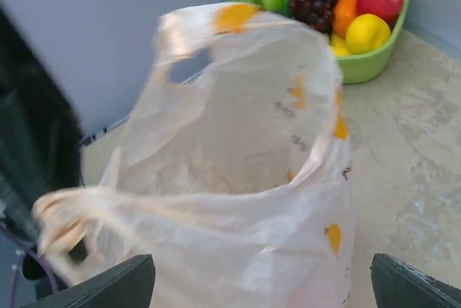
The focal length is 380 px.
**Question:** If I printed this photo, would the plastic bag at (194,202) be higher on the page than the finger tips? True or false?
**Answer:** true

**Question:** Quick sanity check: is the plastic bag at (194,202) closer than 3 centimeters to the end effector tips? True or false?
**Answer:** false

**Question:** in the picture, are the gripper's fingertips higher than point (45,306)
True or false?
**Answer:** true

